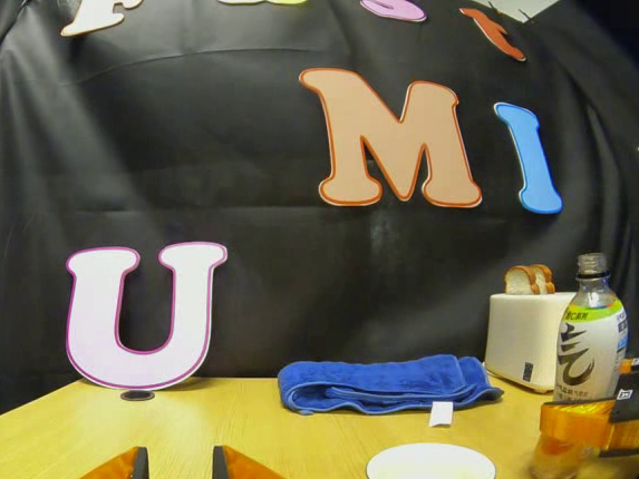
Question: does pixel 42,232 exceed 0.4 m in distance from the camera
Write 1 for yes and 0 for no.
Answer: 1

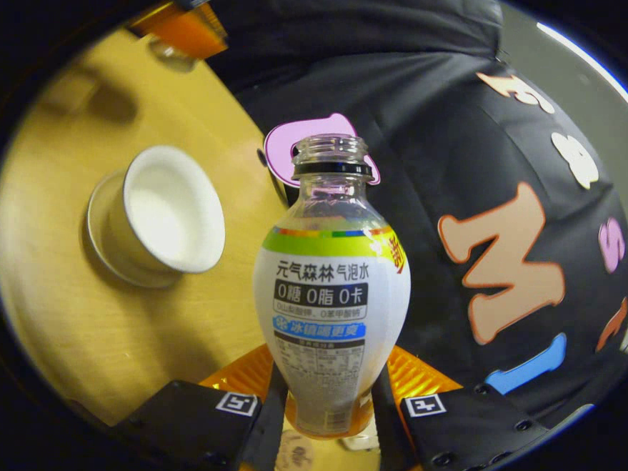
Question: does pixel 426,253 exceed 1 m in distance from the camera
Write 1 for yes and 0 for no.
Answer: 0

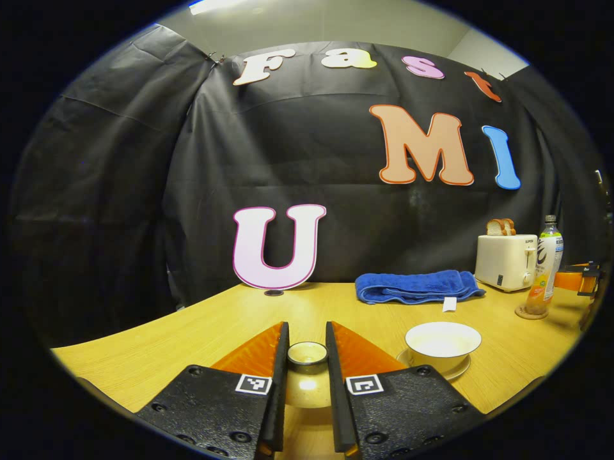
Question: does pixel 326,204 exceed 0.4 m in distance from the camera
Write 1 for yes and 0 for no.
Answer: 1

